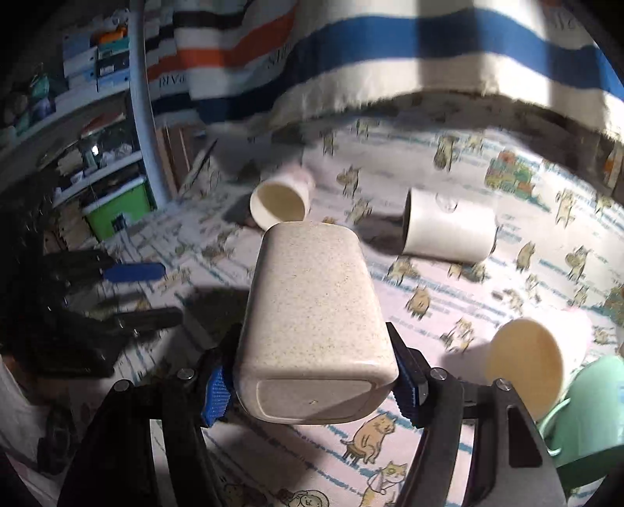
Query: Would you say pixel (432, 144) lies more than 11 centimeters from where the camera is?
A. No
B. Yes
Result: B. Yes
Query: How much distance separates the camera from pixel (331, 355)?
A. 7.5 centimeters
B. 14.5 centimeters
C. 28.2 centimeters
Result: A. 7.5 centimeters
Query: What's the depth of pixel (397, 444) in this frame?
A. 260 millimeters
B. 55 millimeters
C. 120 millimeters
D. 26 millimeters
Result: C. 120 millimeters
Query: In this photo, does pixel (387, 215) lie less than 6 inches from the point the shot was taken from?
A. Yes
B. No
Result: B. No
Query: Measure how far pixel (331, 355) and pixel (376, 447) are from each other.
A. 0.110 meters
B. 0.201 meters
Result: A. 0.110 meters
